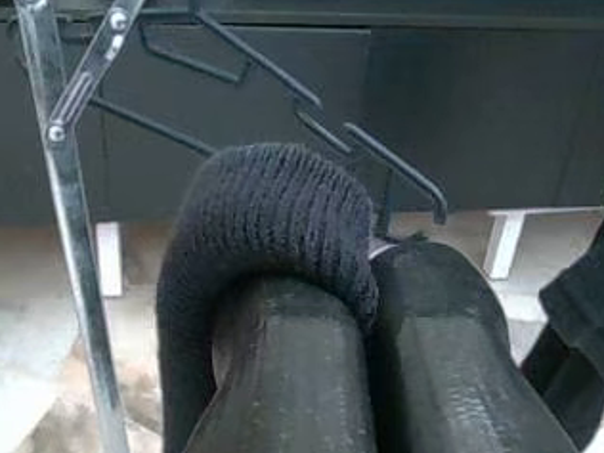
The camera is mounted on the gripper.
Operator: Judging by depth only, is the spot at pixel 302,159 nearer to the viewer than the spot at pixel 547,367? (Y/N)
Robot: Y
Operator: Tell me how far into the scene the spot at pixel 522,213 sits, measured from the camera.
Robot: 1414 mm
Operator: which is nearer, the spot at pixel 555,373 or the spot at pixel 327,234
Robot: the spot at pixel 327,234
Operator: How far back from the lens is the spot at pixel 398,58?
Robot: 1111 mm
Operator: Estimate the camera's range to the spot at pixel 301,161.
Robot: 88 mm
